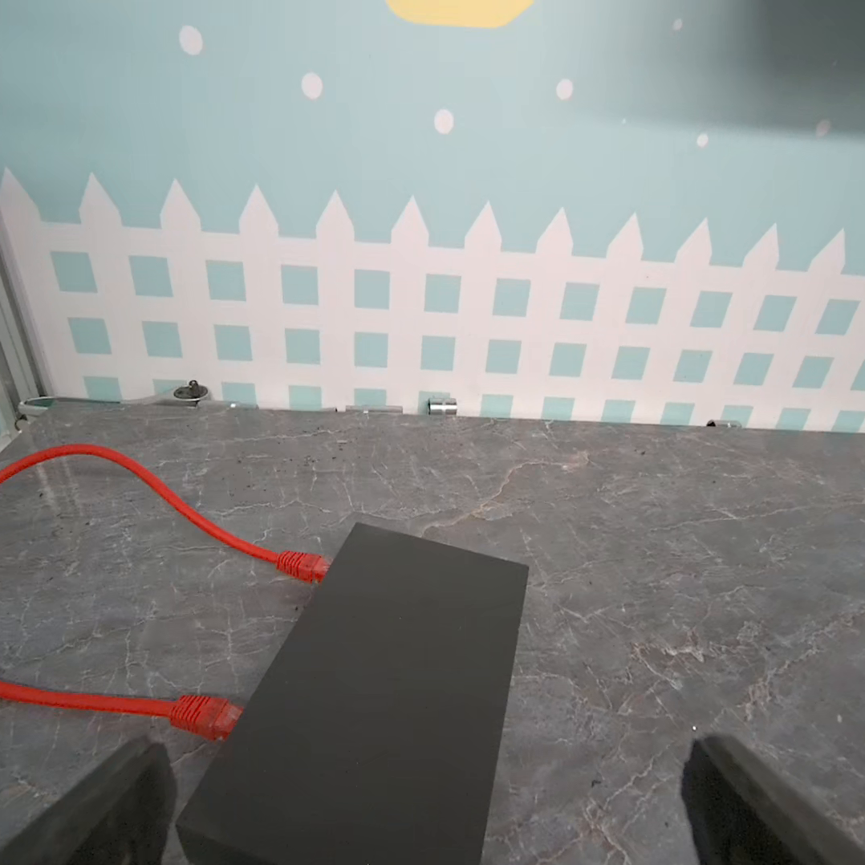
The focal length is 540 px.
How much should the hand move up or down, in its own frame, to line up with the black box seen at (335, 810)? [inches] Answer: 3.7 down
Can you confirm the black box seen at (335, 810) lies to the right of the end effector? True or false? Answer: False
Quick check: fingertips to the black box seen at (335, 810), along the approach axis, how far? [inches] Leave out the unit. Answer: 2.1
